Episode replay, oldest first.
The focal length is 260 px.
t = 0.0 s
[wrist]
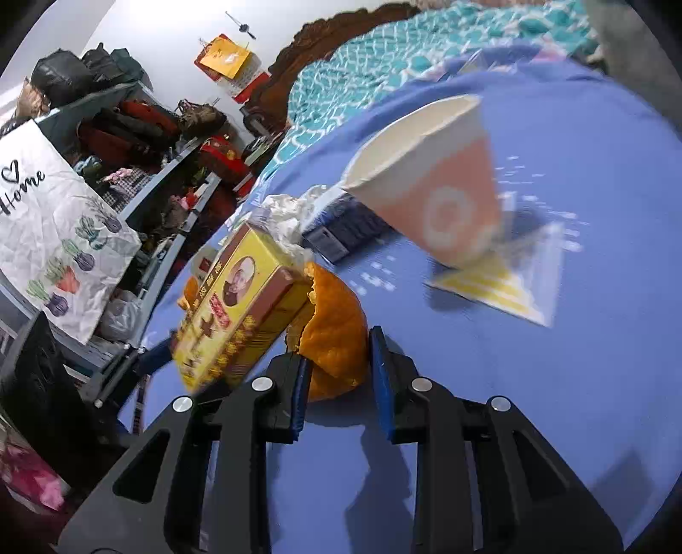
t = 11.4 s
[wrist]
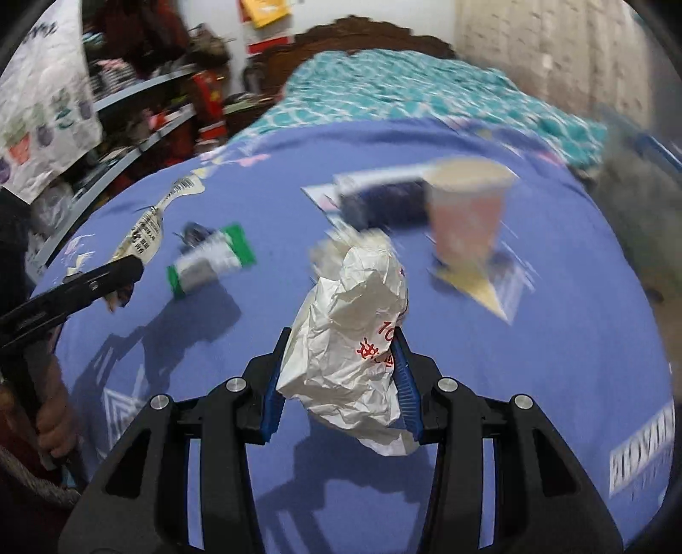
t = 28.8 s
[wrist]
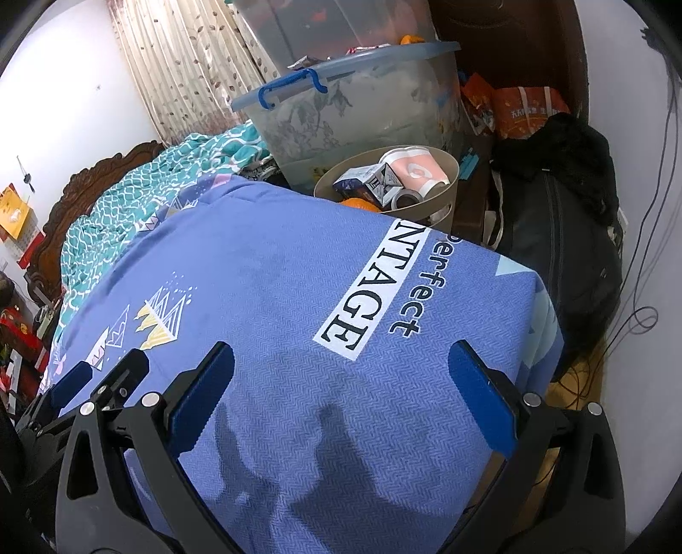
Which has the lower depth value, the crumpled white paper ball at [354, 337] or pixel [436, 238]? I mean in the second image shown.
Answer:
crumpled white paper ball at [354, 337]
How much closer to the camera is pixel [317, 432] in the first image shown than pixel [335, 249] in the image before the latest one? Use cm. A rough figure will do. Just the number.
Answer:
6
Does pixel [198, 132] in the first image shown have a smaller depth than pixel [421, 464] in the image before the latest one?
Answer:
no
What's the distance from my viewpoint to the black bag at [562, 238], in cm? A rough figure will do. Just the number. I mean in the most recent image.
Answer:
41
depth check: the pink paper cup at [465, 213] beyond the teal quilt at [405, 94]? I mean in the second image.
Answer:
no
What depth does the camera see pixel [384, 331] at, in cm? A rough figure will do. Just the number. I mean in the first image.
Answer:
16
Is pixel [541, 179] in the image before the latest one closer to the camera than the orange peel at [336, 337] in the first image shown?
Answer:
no
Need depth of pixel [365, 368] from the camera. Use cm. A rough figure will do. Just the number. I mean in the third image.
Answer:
15
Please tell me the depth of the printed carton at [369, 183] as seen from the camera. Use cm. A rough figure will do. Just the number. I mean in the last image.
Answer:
32
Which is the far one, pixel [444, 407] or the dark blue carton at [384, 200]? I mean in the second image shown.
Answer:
dark blue carton at [384, 200]
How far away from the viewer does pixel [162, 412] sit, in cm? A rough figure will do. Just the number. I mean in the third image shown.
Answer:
6
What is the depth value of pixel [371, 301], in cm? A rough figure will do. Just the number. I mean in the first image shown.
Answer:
18
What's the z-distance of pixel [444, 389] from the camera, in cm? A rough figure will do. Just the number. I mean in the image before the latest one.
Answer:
7
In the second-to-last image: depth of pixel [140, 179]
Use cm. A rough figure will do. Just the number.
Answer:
111
